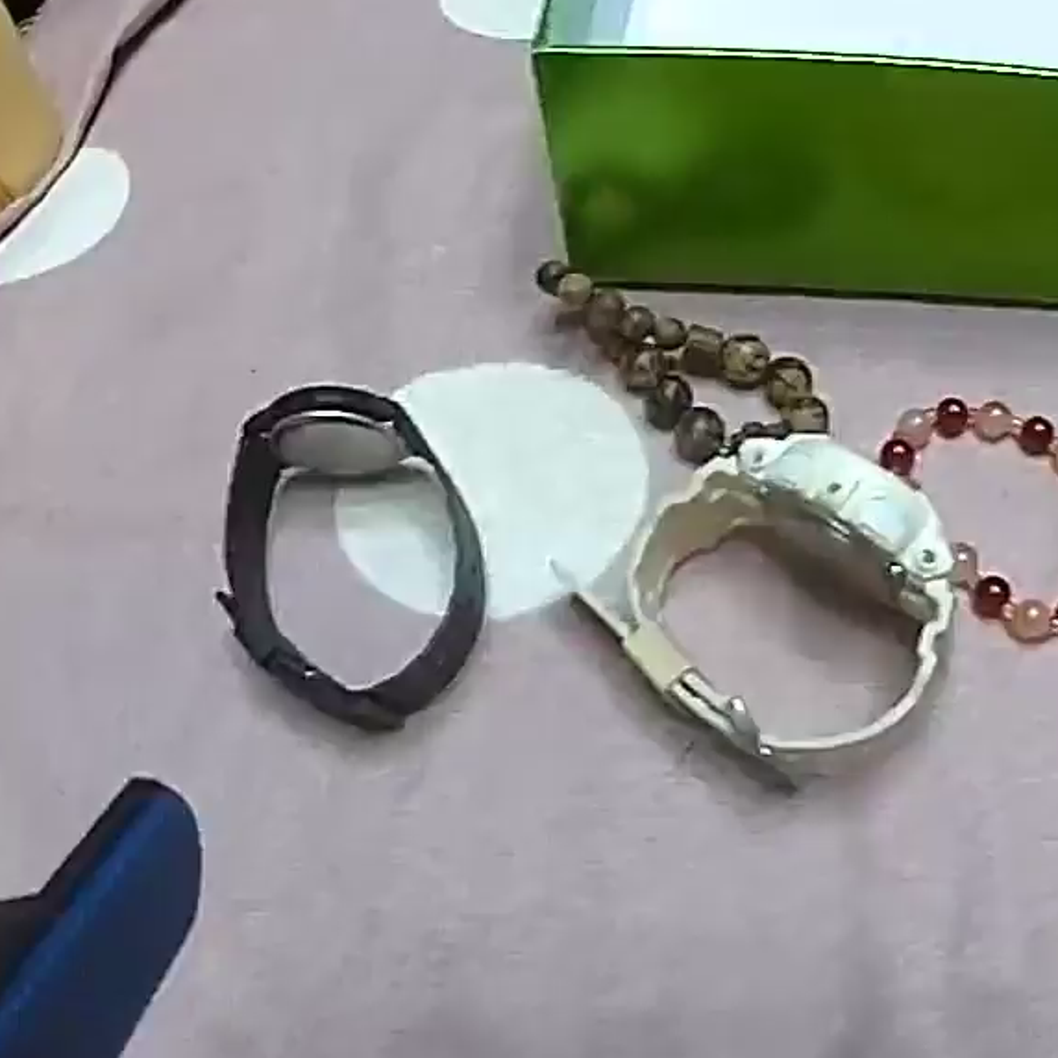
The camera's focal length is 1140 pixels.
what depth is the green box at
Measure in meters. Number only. 0.347
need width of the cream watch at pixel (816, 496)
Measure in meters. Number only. 0.062
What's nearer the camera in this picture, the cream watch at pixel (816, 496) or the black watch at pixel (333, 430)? cream watch
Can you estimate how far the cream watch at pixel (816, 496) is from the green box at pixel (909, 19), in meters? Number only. 0.216
